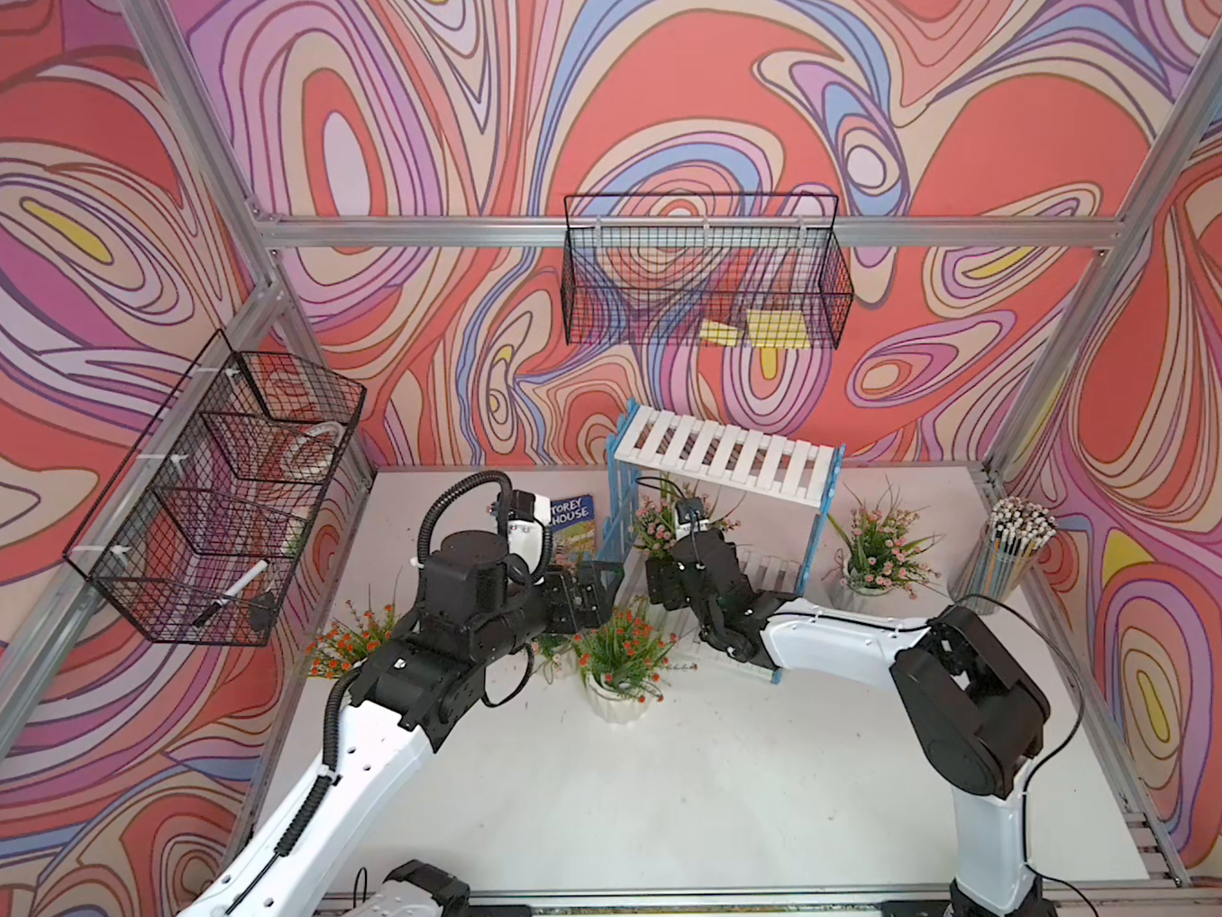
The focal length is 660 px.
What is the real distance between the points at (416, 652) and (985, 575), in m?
0.82
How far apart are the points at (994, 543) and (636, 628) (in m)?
0.52
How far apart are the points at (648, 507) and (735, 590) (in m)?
0.21
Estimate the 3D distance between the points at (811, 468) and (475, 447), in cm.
66.1
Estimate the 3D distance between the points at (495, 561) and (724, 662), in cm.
50.1
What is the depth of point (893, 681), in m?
0.53
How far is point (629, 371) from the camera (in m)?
1.12
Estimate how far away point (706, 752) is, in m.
0.89
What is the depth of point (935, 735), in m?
0.52
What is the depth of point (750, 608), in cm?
73.4
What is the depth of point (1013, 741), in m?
0.51
